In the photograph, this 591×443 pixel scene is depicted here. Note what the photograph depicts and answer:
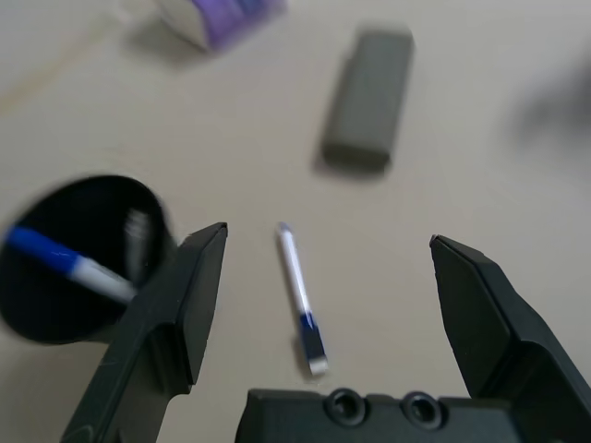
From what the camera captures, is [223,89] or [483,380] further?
[223,89]

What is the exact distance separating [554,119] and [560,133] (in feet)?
0.058

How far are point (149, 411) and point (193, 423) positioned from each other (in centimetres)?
19.4

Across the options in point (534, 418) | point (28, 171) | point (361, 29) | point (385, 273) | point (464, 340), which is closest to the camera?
point (534, 418)

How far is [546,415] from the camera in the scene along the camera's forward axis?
0.235 ft

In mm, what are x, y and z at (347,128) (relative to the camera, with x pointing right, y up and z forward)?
(46, 85, 322)

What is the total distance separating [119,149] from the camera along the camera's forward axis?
0.356m

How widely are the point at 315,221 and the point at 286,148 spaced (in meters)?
0.085

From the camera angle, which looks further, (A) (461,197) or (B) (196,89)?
(B) (196,89)

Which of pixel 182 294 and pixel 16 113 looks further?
pixel 16 113

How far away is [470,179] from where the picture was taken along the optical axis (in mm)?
326

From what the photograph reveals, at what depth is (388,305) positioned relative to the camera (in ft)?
0.905

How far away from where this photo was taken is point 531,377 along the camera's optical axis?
0.076 metres

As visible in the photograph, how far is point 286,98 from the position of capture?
0.380 metres

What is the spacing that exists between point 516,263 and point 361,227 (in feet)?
0.411

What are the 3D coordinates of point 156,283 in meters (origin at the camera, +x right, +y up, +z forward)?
(-0.034, -0.014, 0.090)

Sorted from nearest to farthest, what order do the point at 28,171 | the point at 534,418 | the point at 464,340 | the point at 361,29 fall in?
the point at 534,418 < the point at 464,340 < the point at 28,171 < the point at 361,29

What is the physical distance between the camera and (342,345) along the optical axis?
264 mm

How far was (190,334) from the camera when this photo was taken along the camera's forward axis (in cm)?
8.7

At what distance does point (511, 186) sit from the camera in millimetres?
320

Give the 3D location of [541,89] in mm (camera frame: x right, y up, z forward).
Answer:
(255, 140, 373)

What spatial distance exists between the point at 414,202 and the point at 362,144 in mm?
68

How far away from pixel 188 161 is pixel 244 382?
0.204m
